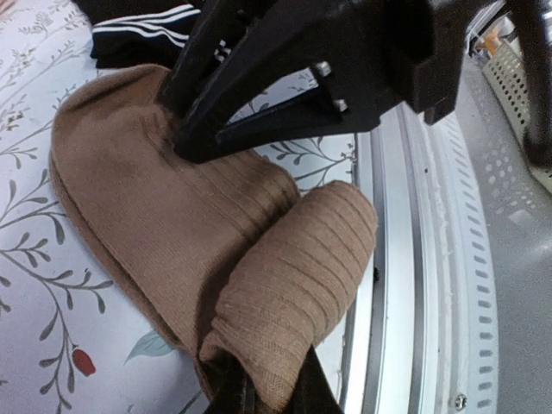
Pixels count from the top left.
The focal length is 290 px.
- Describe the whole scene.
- Black gripper parts reach in from the top and bottom of the view around a brown knitted item with ribbed sections. It lies on a white cloth printed with grey leafy stems and a small red shape, with a black item with white stripes at the top. To the right is a pale edge with a row of slots, next to a grey surface.
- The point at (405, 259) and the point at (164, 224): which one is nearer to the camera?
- The point at (164, 224).
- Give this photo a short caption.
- Black gripper over brown ribbed knitwear
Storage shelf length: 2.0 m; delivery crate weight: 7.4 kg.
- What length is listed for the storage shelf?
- The storage shelf is listed as 2.0 m long.
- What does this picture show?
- A black gripper is close to a folded brown knitted item with ribbed parts, lying on a white cloth with a leafy pattern.
